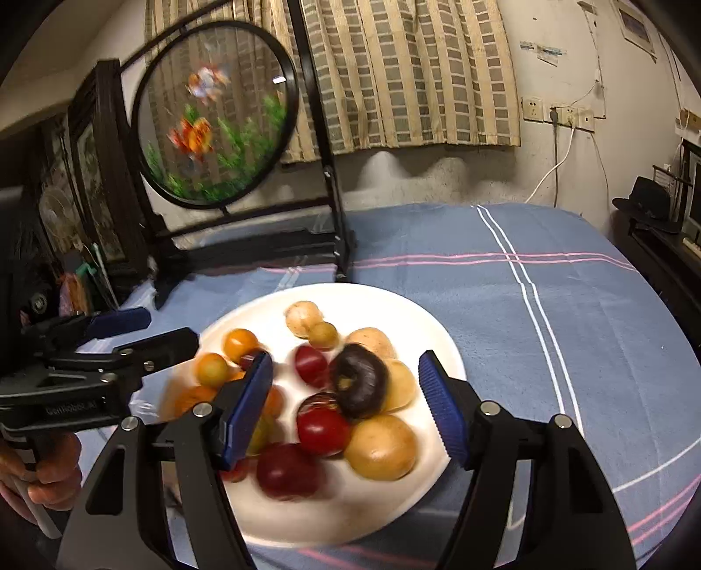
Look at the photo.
Question: Is the point at (x=352, y=275) at less than 50 cm from the camera? Answer in JSON.
Answer: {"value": true}

Question: Say the depth of the point at (x=292, y=153). Measure in centimeters. Answer in JSON.
Answer: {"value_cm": 77.9}

Question: Need to know if the point at (x=302, y=192) is further from the camera than the point at (x=292, y=65). Answer in JSON.
Answer: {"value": true}

Question: From this vantage point, how far off is the point at (x=520, y=343) (centimeters)? Answer in JSON.
Answer: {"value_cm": 19.8}

Question: Which sits closer to the camera, the point at (x=294, y=340) or the point at (x=447, y=174), in this frame? Answer in JSON.
Answer: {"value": "point at (x=294, y=340)"}

